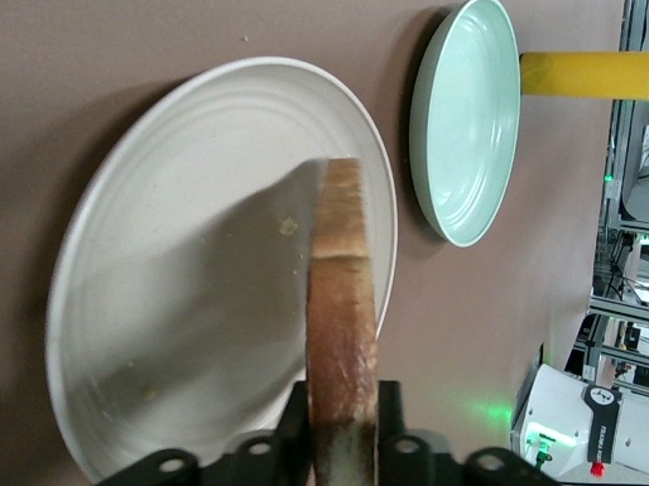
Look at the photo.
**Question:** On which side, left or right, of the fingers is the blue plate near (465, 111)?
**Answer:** right

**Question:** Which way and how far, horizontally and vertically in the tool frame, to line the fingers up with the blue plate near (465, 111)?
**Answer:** 87 millimetres right, 137 millimetres up

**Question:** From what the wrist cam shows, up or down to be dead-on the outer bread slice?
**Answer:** up

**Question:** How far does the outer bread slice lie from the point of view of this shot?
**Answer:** 132 millimetres

